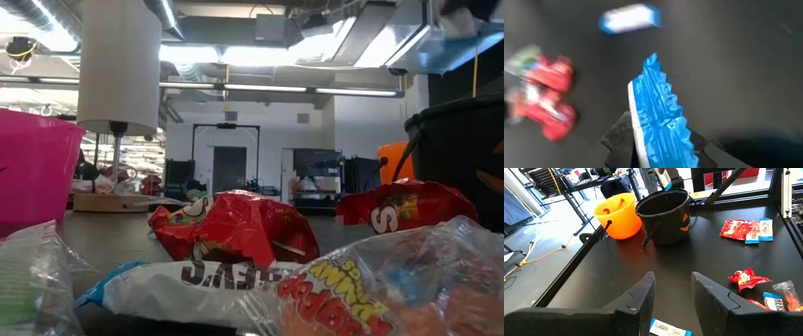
the point at (x=589, y=17) camera depth (cm) = 45.1
the blue candy @ (x=663, y=128) camera distance (cm) = 7.5
true distance the blue candy @ (x=663, y=128) to the point at (x=714, y=1) (cm) = 37.4
range to the point at (x=702, y=143) (cm) = 7.6
the point at (x=714, y=1) distance to camera (cm) = 40.5
the point at (x=702, y=143) distance from the point at (x=690, y=121) (cm) = 26.8
